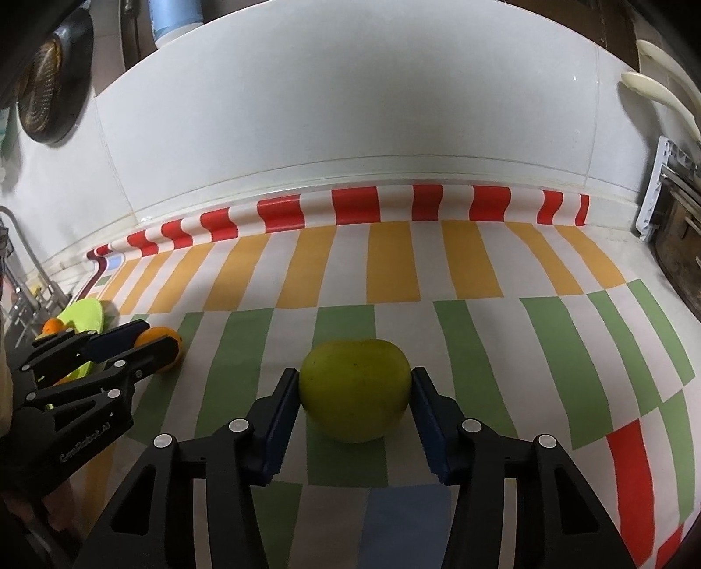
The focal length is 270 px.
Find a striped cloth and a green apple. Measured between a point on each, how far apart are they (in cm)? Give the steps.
Striped cloth: pixel (524, 324), depth: about 15.7 cm
Green apple: pixel (354, 384), depth: about 9.5 cm
Gap in the image plane: about 11.6 cm
Depth gap = 15.7 - 9.5 = 6.2 cm
Straight-line distance = sqrt(gap in the image plane^2 + depth gap^2) = sqrt(11.6^2 + 6.2^2) = 13.2 cm
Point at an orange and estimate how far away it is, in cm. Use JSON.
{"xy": [154, 332], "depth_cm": 14.9}
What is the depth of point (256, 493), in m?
0.103
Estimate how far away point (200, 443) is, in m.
0.065
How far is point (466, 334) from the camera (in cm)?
15.9
